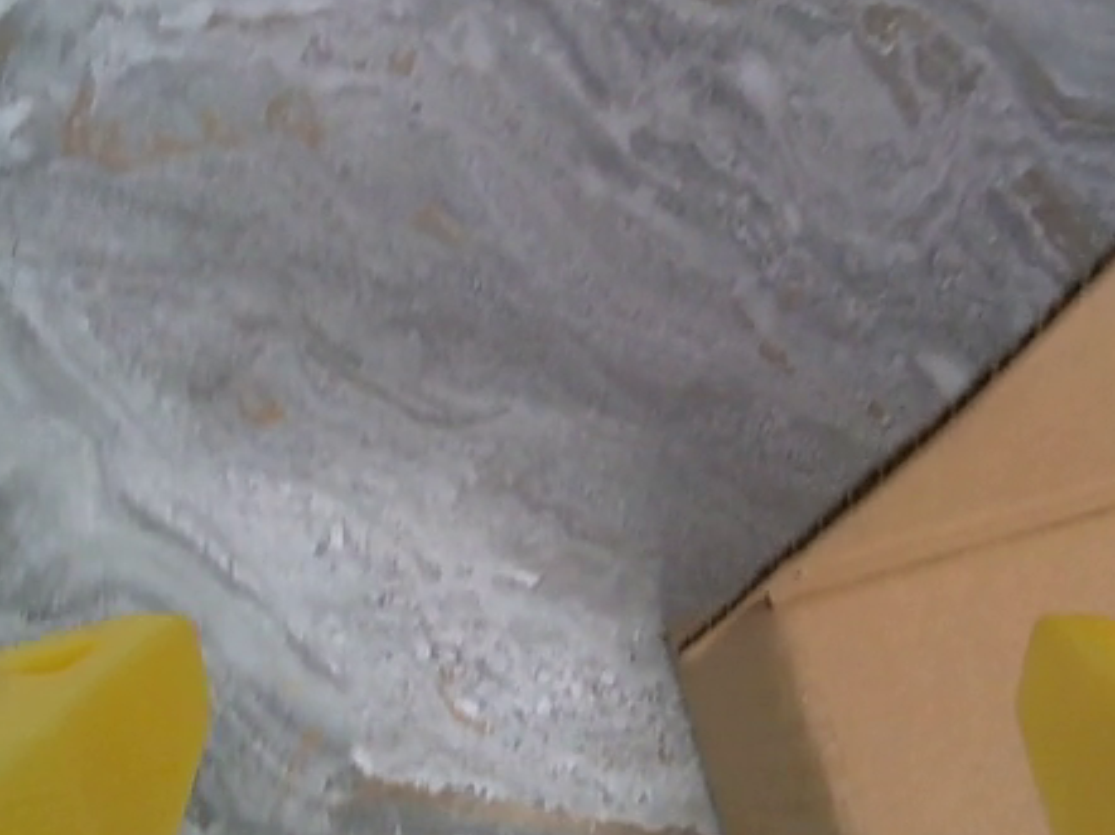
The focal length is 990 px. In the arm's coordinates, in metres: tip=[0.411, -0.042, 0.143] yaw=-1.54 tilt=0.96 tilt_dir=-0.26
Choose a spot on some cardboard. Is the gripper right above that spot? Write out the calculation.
Cardboard: pixel (851, 677)
Spot straight below the gripper: (374, 730)
Offset right in the image ≈ 0.115 m
Offset up in the image ≈ 0.014 m
Image right, in the arm's axes = (cos(yaw), sin(yaw)) = (cos(-1.54), sin(-1.54)) = (0.031, -1.000)
Image up, in the arm's axes = (-sin(yaw), cos(yaw)) = (1.000, 0.031)
Move = offset right * image right + offset up * image up = 0.115 * (0.031, -1.000) + 0.014 * (1.000, 0.031) = (0.018, -0.115) m
Goal = tip + move = (0.411, -0.042) + (0.018, -0.115) = (0.429, -0.157) m
Length of the move = sqrt(0.018^2 + (-0.115)^2) = 0.116 m
Lined up (within 0.02 m)? 0.116 >= 0.02, so no
